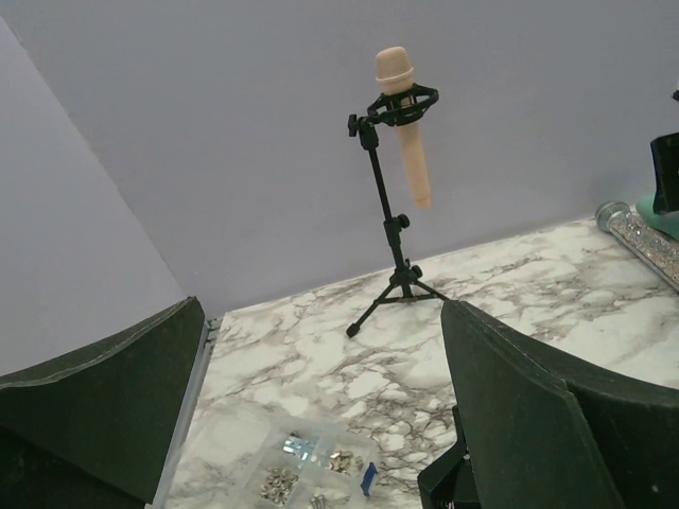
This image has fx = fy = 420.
range to the spot at pixel column 133, row 278: 65.0 cm
the spot at pixel column 656, row 52 z distance from camera: 60.1 cm
depth margin the spot at pixel column 30, row 172 over the spot at pixel column 658, row 397: 44.8 cm
camera range to the spot at pixel column 247, row 481: 48.9 cm
the spot at pixel column 29, row 284 depth estimate: 46.2 cm
the spot at pixel column 295, row 344 ↔ the spot at pixel column 658, row 397 distance: 64.1 cm
depth to the spot at pixel column 295, row 344: 67.8 cm
